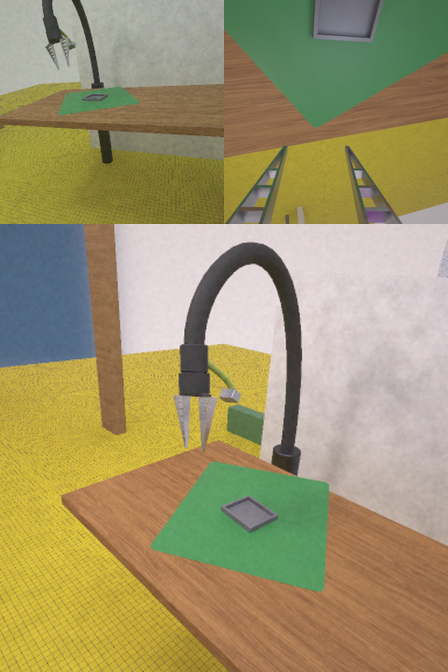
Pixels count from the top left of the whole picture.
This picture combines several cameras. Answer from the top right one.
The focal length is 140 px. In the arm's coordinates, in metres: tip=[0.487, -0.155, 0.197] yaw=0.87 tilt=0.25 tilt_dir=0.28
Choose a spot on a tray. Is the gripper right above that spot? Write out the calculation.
Tray: at (346, 19)
Going straight down, the gripper lands at: (298, 76)
Error right in the picture ≈ 0.081 m
Error up in the picture ≈ 0.088 m
Picture right, in the arm's axes = (cos(yaw), sin(yaw)) = (cos(0.87), sin(0.87)) = (0.645, 0.764)
Picture up, in the arm's axes = (-sin(yaw), cos(yaw)) = (-0.764, 0.645)
Move = error right × picture right + error up × picture up = 0.081 × (0.645, 0.764) + 0.088 × (-0.764, 0.645) = (-0.015, 0.119) m
Target = tip + move = (0.487, -0.155) + (-0.015, 0.119) = (0.472, -0.036) m
Distance to move = √((-0.015)² + 0.119²) = 0.120 m
Lined up (within 0.02 m)? 0.120 ≥ 0.02, so no
